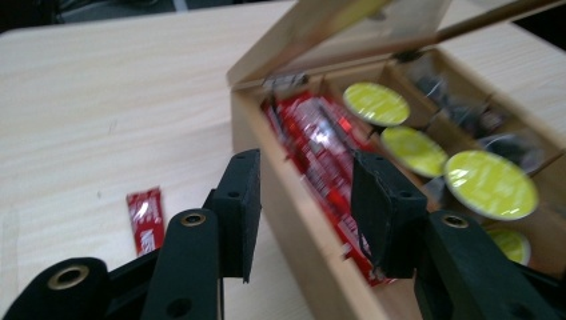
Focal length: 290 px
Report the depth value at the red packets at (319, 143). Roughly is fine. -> 8 in.
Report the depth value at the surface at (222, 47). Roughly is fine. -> 16 in.
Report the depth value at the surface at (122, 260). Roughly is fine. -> 8 in.
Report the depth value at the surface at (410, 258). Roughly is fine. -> 3 in.
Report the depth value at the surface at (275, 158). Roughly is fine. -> 7 in.
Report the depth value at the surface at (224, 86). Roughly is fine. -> 14 in.
